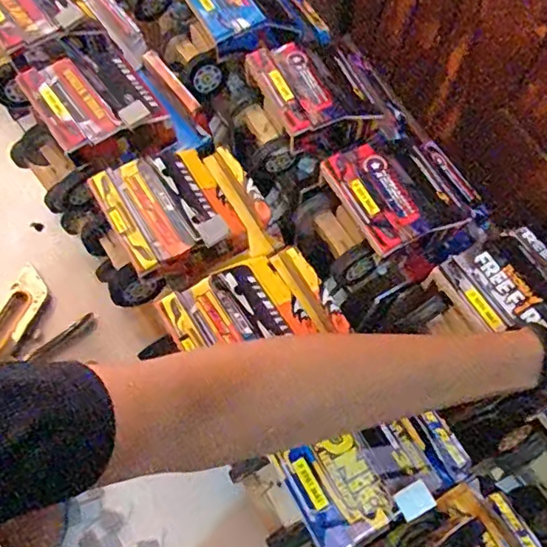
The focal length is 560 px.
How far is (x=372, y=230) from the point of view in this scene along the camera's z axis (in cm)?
46.7

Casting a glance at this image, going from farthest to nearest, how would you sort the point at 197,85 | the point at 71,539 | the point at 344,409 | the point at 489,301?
the point at 71,539
the point at 197,85
the point at 489,301
the point at 344,409

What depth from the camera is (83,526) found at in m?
0.67

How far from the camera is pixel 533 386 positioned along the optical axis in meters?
0.37

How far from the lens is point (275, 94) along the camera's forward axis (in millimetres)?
543

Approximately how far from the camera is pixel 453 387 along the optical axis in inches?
14.08

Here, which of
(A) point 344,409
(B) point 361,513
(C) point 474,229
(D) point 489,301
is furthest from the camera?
(C) point 474,229

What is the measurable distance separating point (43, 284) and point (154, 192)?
0.37 m

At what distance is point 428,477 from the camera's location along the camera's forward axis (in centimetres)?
41.3

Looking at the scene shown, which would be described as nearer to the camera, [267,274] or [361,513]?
[361,513]

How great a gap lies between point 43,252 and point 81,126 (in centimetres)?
35.7

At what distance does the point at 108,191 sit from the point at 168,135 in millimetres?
109

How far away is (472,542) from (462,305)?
171mm

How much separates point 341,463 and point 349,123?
308 millimetres

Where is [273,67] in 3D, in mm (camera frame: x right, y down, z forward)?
(0, -193, 530)

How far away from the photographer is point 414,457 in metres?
0.42

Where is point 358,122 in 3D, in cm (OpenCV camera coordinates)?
(8.2, -14.4, 53.9)

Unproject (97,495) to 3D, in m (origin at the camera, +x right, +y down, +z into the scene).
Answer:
(-0.215, 0.271, 0.690)

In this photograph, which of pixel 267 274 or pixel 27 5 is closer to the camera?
pixel 267 274

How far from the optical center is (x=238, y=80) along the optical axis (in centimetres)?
59.1

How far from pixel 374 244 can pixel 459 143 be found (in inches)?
9.34

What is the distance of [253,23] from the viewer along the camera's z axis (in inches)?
21.71

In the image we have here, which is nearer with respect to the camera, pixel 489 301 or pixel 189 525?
pixel 489 301
